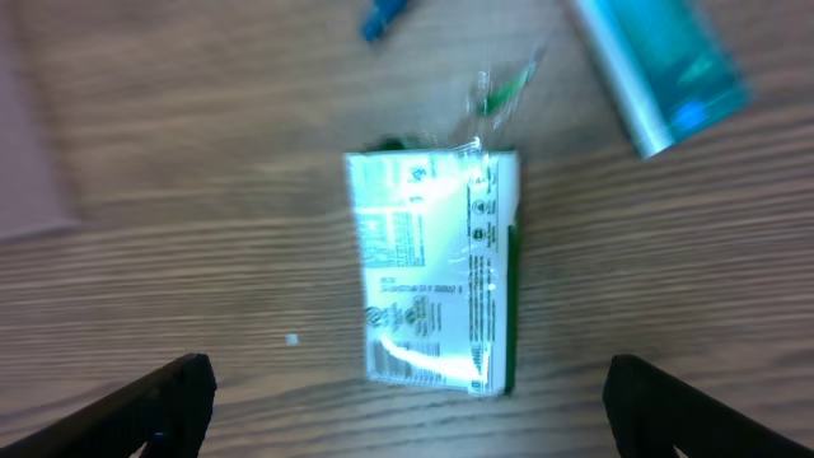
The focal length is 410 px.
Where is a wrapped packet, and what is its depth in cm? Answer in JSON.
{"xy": [434, 265], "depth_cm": 14.8}
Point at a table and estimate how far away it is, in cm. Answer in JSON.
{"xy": [191, 191], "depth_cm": 18.9}
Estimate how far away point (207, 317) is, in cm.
20.0
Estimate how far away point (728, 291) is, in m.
0.155
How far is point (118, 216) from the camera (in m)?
0.199
